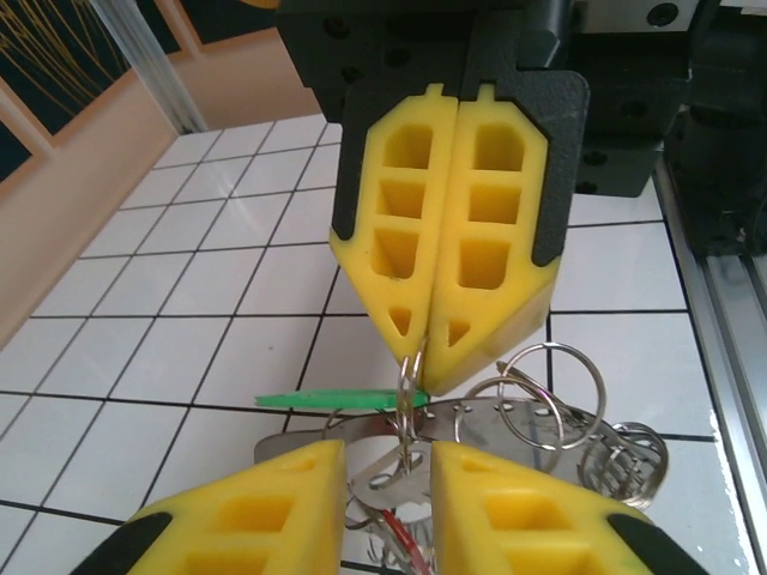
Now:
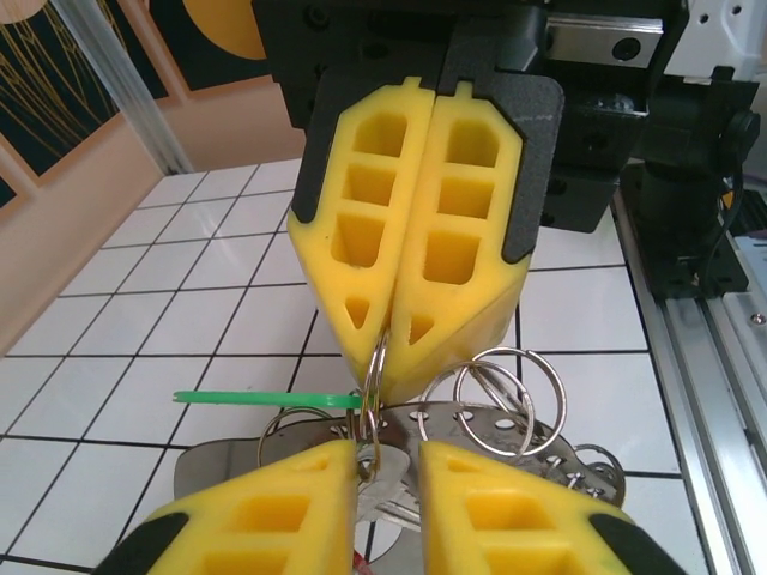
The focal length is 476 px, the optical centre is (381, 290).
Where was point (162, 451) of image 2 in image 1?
[185, 410]
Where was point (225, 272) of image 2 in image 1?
[244, 232]
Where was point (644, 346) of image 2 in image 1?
[682, 306]
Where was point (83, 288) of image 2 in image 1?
[102, 249]
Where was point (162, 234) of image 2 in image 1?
[178, 194]
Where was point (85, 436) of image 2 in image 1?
[111, 395]
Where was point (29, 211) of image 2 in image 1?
[45, 172]
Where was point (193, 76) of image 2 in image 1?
[205, 28]
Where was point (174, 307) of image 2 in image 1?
[193, 267]
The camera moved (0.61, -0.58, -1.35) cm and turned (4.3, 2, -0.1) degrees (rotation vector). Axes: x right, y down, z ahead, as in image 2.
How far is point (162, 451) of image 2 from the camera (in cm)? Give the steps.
Same point in image 1: (185, 410)
Lens distortion: small
Without the rotation = (185, 410) rotated by (-4.3, -2, 0.1) degrees = (160, 451)
Parallax in x = 160 - 162 = -2 px, too small to triangulate
Depth by eye ≈ 41.2 cm
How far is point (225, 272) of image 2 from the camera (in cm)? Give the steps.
Same point in image 1: (244, 232)
Lens distortion: small
Without the rotation = (244, 232) rotated by (-4.3, -2, 0.1) degrees = (227, 267)
Parallax in y = 267 - 272 = -5 px, too small to triangulate
Depth by eye ≈ 58.0 cm
